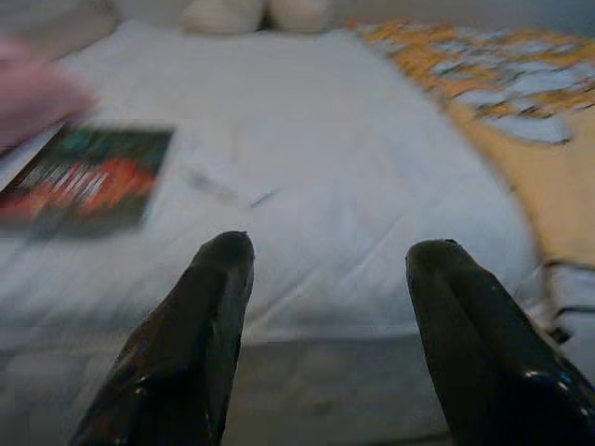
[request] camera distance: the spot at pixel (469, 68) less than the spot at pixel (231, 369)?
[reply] no
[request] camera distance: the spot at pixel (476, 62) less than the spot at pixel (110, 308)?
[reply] no
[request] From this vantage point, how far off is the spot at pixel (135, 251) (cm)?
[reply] 34.4 centimetres
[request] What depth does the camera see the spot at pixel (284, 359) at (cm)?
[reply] 36.7 centimetres
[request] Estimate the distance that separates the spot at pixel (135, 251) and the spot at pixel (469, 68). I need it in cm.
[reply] 91.9 centimetres
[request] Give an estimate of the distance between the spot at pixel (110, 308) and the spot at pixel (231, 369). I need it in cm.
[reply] 29.5 centimetres
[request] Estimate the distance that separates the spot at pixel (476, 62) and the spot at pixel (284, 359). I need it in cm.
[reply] 95.0 centimetres
